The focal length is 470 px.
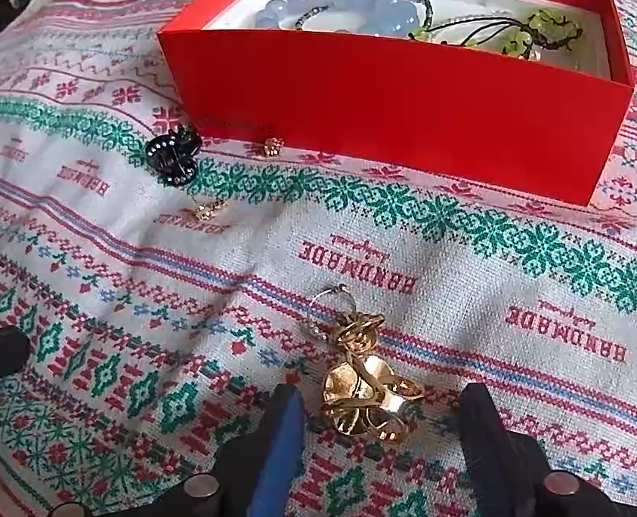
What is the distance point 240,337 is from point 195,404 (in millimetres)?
25

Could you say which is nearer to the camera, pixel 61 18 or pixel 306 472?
pixel 306 472

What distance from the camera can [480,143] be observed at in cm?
15.5

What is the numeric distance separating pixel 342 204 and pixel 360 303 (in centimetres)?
3.5

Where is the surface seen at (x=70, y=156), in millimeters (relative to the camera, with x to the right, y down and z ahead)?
(-124, -50, 203)

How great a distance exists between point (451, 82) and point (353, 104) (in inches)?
1.55

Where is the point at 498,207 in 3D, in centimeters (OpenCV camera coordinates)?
(6.1, -1.8, 15.0)

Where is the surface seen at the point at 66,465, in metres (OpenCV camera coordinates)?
(-0.078, 0.060, 0.114)

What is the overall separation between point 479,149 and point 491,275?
0.049 meters

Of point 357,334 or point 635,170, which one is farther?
point 635,170

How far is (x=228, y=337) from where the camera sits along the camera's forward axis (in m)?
0.140

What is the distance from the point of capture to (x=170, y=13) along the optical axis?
0.868 ft

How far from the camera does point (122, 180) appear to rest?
0.192 meters

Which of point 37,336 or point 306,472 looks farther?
point 37,336

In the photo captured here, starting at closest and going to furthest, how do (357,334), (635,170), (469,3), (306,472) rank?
(306,472), (357,334), (635,170), (469,3)

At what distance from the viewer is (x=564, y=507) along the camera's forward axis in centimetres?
6.2

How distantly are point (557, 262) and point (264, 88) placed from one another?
4.96 inches

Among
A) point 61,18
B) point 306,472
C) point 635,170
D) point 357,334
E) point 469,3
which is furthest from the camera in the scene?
point 61,18

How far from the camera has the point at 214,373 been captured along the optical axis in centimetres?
13.2

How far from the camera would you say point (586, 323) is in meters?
0.125

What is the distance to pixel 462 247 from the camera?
0.461 feet

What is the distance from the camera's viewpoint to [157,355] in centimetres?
14.1

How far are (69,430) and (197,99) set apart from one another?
143 mm
